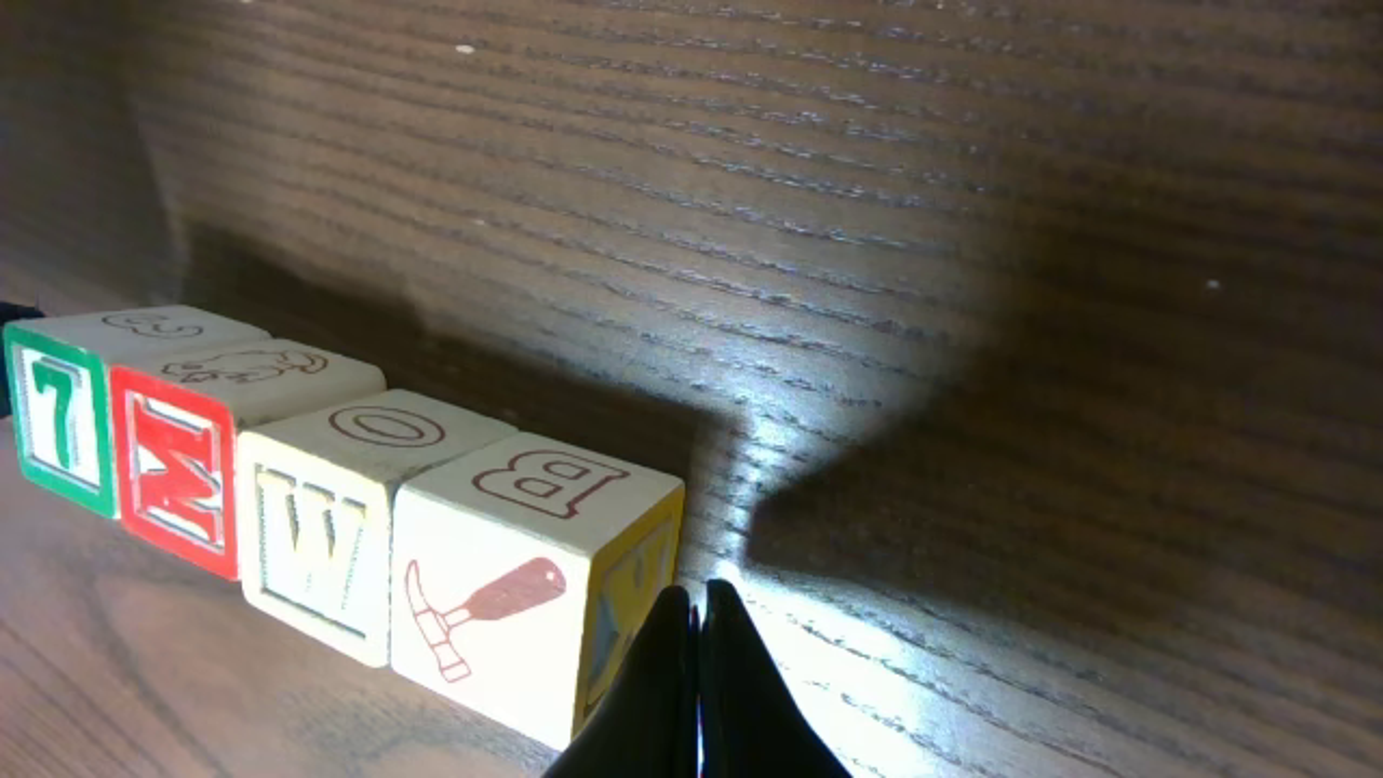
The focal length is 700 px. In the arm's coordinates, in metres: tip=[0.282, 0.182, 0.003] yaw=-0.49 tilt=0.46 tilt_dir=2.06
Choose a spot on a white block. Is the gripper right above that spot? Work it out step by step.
White block: pixel (325, 463)
Spot straight below the gripper: (723, 592)
Gap right in the image: about -0.044 m
Gap up in the image: about 0.025 m
Image right, in the arm's axes = (cos(yaw), sin(yaw)) = (cos(-0.49), sin(-0.49)) = (0.882, -0.471)
Image up, in the arm's axes = (-sin(yaw), cos(yaw)) = (0.471, 0.882)
Move = gap right * image right + gap up * image up = -0.044 * (0.882, -0.471) + 0.025 * (0.471, 0.882) = (-0.027, 0.043) m
Goal = tip + move = (0.282, 0.182) + (-0.027, 0.043) = (0.255, 0.225) m
Distance to move = sqrt((-0.027)^2 + 0.043^2) = 0.051 m
Lined up (within 0.02 m)? 0.051 >= 0.02, so no
